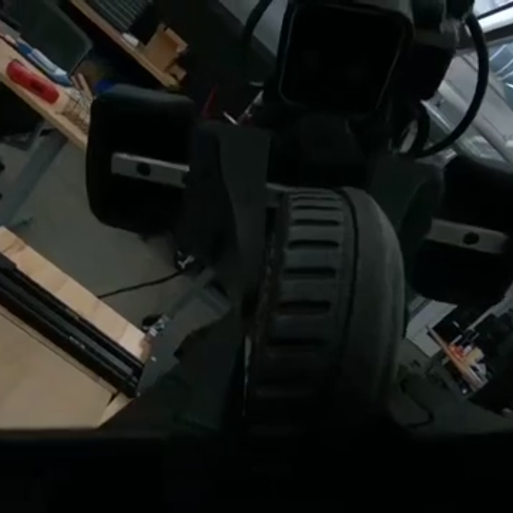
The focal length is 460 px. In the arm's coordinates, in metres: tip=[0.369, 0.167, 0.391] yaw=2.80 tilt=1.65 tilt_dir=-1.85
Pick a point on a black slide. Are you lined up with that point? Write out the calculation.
Black slide: at (322, 307)
Spot straight below the gripper: below the picture
Offset right in the picture ≈ -0.010 m
Offset up in the picture ≈ -0.034 m (measured in the arm's xy plane; from this camera angle, the point appears above the landing spot)
Picture right, in the arm's axes = (cos(yaw), sin(yaw)) = (cos(2.80), sin(2.80)) = (-0.942, 0.335)
Picture up, in the arm's axes = (-sin(yaw), cos(yaw)) = (-0.335, -0.942)
Move = offset right * picture right + offset up * picture up = -0.010 * (-0.942, 0.335) + (-0.034) * (-0.335, -0.942) = (0.021, 0.029) m
Target = tip + move = (0.369, 0.167) + (0.021, 0.029) = (0.390, 0.196) m
Length of the move = sqrt(0.021^2 + 0.029^2) = 0.036 m
Lined up (within 0.02 m)? 0.036 >= 0.02, so no
